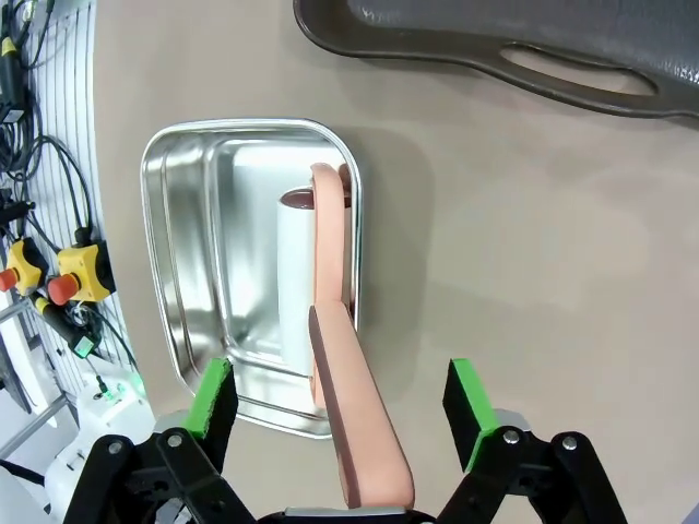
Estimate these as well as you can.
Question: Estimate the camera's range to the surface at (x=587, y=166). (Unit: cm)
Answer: 18.1

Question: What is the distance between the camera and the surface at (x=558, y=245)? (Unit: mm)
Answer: 200

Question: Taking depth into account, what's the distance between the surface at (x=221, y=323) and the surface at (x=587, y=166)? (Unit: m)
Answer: 0.262

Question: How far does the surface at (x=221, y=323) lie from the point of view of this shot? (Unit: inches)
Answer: 11.1

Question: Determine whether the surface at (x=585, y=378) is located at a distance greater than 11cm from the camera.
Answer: yes

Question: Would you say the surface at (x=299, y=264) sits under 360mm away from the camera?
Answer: yes

